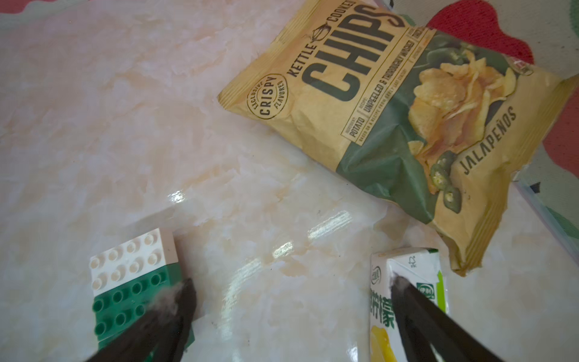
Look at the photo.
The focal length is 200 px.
- Give the two-axis move, ignoring depth, that centers the gripper on the chips bag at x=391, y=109. Give it in millimeters. No need to be exact. Return JSON. Count left and down as positive.
- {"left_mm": -83, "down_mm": -61}
- After going 20 mm forward, am I still short of the green-and-white carton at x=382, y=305? Return JSON.
- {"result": true}
- how much do i slide the jaws over and up or down so they're lined up on the green-and-white carton
Give it in millimeters. No need to be exact. Return JSON. Positive means left and down.
- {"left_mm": -75, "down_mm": 69}
- How far does the hand need to go straight ahead to be even with the chips bag? Give it in millimeters. No need to be exact. Return JSON.
- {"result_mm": 109}
